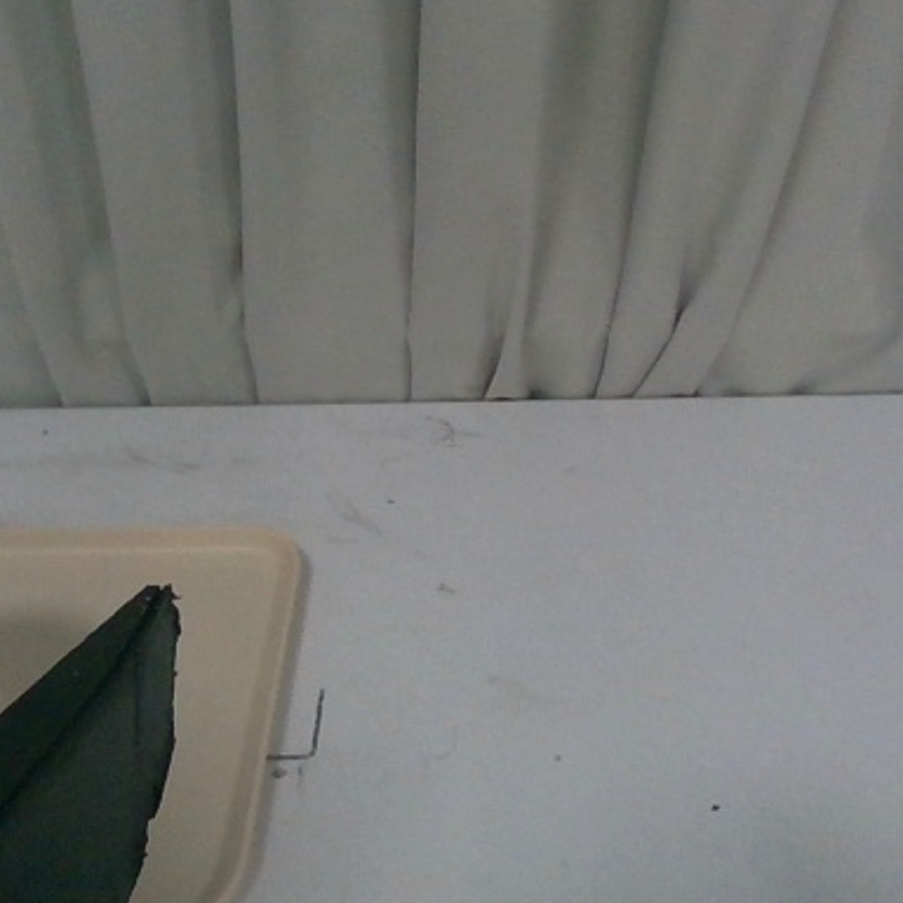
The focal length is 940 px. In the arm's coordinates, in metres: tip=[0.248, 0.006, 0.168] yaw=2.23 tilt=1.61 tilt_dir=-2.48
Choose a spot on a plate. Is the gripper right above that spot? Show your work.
Plate: pixel (245, 748)
Going straight down, the gripper lands: below the picture
Gap right in the picture ≈ -0.097 m
Gap up in the picture ≈ 0.194 m
Picture right, in the arm's axes = (cos(yaw), sin(yaw)) = (cos(2.23), sin(2.23)) = (-0.612, 0.790)
Picture up, in the arm's axes = (-sin(yaw), cos(yaw)) = (-0.790, -0.612)
Move = gap right × picture right + gap up × picture up = -0.097 × (-0.612, 0.790) + 0.194 × (-0.790, -0.612) = (-0.094, -0.195) m
New position = tip + move = (0.248, 0.006) + (-0.094, -0.195) = (0.154, -0.189) m
Distance to move = √((-0.094)² + (-0.195)²) = 0.216 m
Lined up (within 0.02 m)? 0.216 ≥ 0.02, so no
